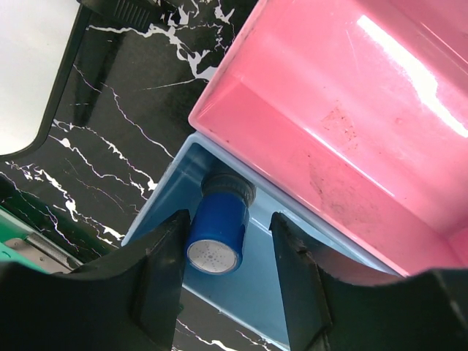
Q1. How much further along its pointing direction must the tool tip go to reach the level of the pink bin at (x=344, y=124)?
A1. 3.9cm

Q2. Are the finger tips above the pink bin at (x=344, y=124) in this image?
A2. No

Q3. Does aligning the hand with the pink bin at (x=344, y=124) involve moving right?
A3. Yes

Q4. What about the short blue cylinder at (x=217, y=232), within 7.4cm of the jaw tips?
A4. Yes

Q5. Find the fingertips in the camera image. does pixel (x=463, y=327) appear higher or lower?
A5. Lower

